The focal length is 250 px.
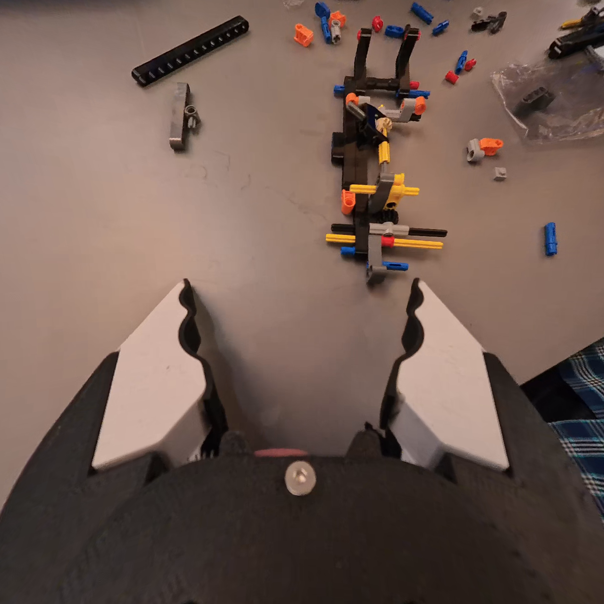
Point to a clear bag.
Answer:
(555, 101)

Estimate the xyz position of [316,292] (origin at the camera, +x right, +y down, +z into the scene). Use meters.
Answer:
(0.009, -0.006, 0.152)

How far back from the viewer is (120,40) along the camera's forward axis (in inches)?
7.66

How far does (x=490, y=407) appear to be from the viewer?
66 millimetres

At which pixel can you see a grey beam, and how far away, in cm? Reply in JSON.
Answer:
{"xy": [179, 116], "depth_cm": 17.0}

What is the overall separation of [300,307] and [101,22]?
0.276 m

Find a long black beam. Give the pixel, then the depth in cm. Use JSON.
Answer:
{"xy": [189, 50], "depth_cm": 18.9}

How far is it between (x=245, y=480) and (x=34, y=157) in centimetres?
23.2

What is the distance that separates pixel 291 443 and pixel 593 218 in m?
0.259

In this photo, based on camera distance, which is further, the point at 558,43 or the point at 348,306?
the point at 558,43

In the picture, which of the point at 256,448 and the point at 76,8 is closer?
the point at 256,448

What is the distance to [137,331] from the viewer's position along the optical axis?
0.300ft

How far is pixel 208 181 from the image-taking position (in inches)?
6.58

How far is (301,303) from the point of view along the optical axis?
0.490 ft

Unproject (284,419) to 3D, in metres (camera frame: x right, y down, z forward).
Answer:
(-0.009, 0.061, 0.132)

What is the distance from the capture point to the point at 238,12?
214 mm

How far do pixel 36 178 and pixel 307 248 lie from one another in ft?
0.570

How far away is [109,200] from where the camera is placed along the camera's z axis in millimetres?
157

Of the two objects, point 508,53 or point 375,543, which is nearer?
point 375,543

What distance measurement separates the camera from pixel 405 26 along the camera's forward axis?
0.678 feet
